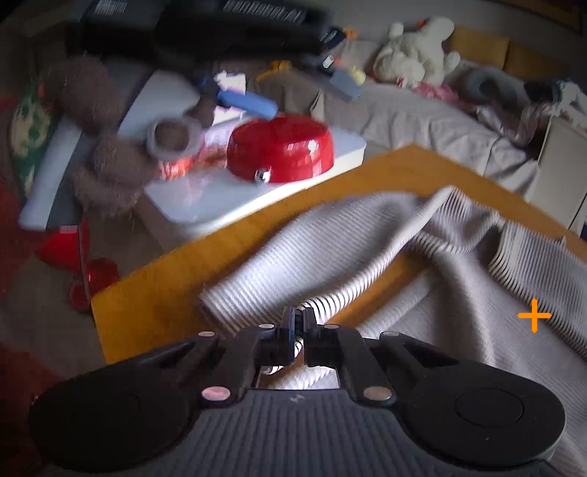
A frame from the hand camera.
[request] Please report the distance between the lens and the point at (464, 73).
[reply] Close to 1053 mm.
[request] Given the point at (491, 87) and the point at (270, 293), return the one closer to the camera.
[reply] It's the point at (270, 293).
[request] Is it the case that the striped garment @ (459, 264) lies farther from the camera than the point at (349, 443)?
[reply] yep
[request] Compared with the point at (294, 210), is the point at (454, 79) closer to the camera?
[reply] nope
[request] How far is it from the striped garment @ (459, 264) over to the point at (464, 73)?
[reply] roughly 1513 mm
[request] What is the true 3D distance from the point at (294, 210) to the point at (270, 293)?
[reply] Roughly 132 mm in a straight line.
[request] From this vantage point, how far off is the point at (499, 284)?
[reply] Around 201 mm.
